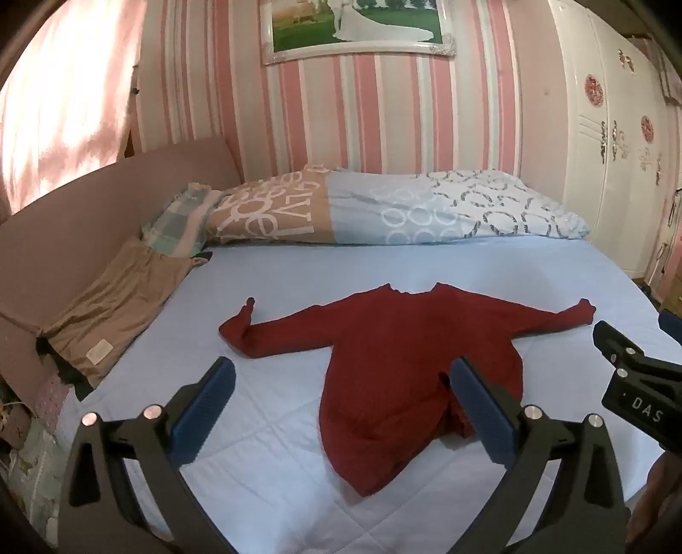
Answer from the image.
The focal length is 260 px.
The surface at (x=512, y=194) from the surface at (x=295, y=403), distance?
Around 129.8 cm, point to point.
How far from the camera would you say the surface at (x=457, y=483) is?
The depth is 27.3 cm.
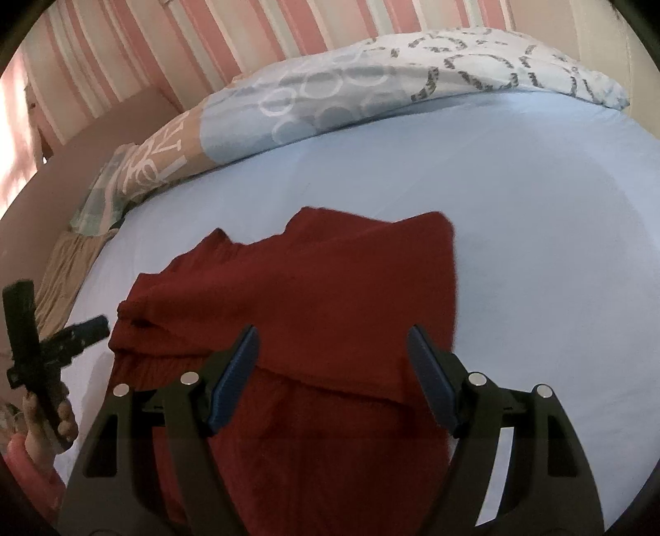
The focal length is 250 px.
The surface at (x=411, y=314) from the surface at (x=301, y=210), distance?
Around 18.6 cm, point to point.
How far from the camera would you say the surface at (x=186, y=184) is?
The depth is 62.3 cm.
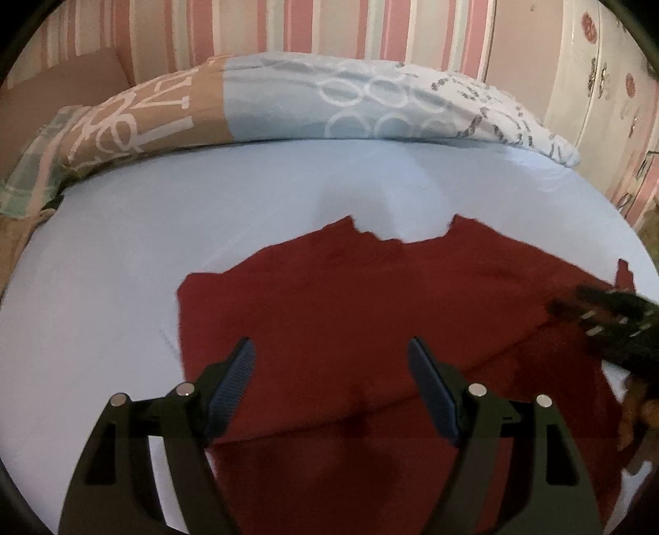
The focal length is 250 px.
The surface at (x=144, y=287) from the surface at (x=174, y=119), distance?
Around 37.6 cm, point to point.
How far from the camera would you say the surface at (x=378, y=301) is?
The depth is 20.2 cm.
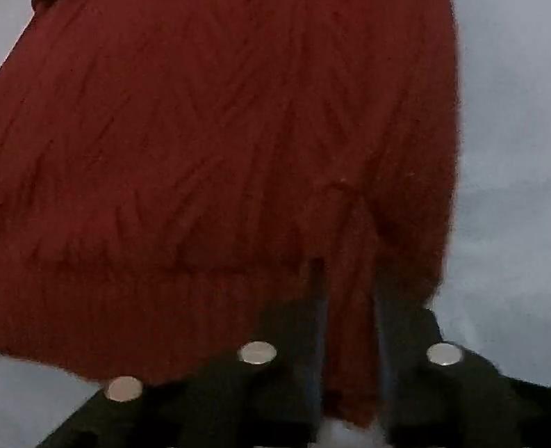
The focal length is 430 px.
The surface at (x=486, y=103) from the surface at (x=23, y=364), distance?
Around 27.8 cm, point to point.
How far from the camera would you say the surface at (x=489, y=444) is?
The depth is 5.6 cm.
